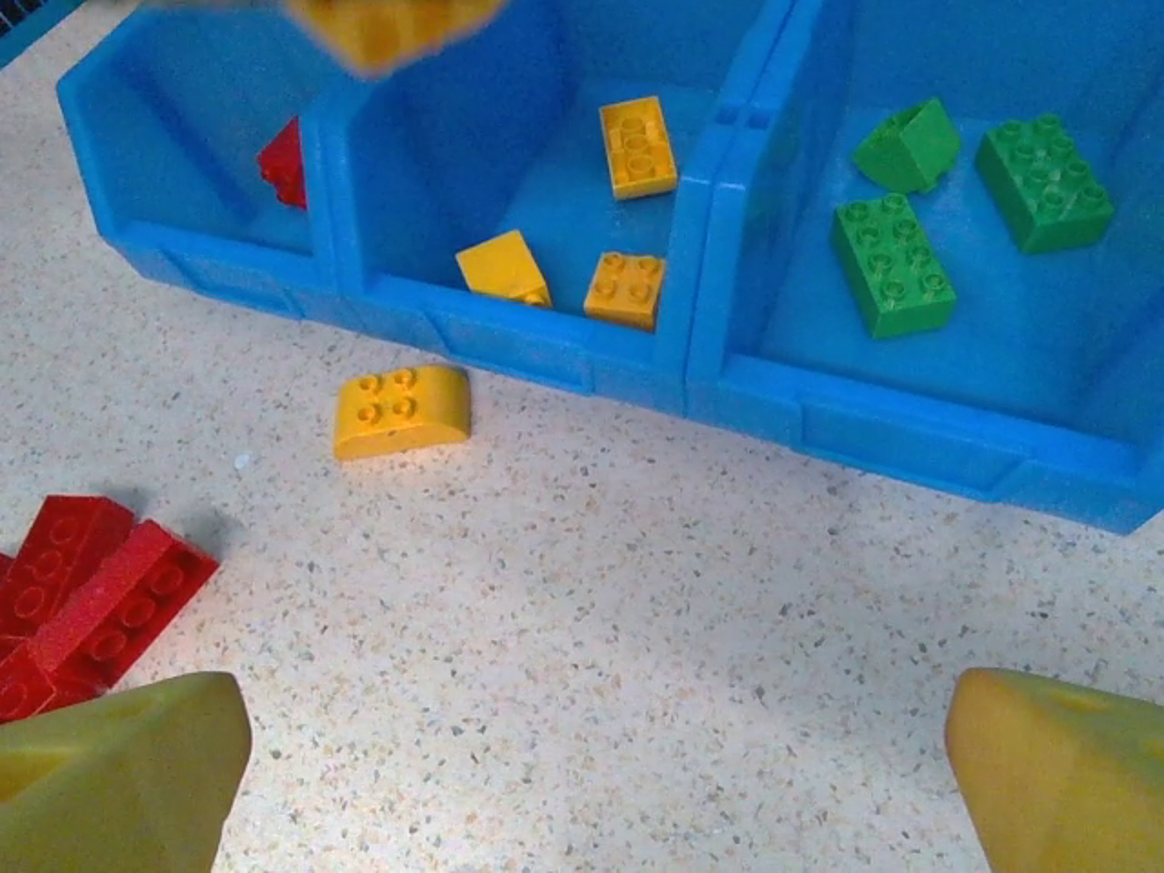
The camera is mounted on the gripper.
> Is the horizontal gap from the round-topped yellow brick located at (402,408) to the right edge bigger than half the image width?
Yes
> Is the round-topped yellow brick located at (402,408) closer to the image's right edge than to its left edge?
No
